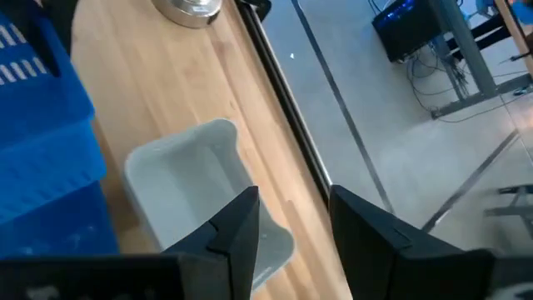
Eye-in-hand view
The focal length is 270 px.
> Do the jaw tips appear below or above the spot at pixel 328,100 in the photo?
below
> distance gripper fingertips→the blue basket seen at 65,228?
approx. 33.6 centimeters
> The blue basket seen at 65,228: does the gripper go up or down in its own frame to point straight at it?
down
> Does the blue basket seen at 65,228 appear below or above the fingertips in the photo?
below
